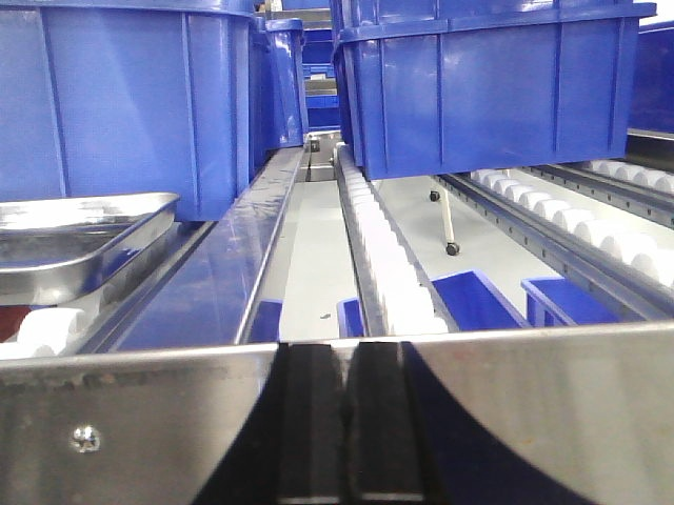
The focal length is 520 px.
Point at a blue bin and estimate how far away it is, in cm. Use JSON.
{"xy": [459, 86], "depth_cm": 62.2}
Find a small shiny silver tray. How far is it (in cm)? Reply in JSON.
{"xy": [103, 231], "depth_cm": 37.3}
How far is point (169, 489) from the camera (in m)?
0.15
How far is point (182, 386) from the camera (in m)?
0.16
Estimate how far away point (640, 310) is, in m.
0.30
